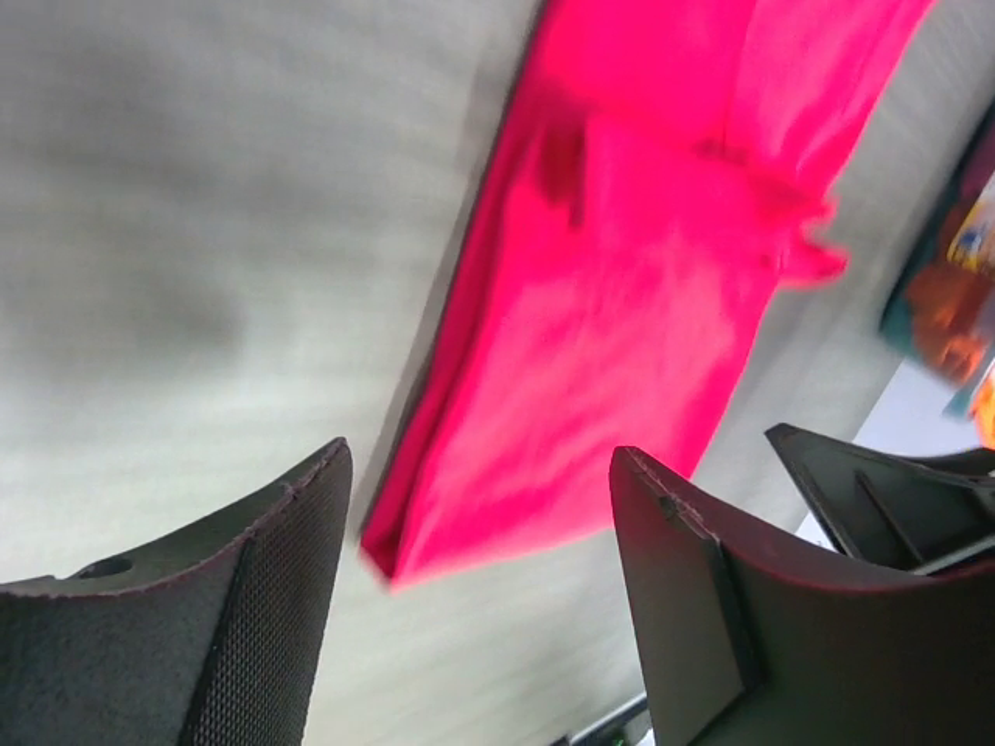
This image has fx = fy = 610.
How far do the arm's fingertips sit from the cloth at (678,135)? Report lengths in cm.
14.0
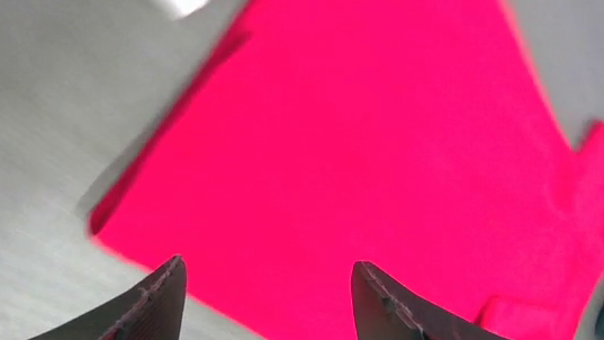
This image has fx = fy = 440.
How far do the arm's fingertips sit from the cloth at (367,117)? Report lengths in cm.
19.0
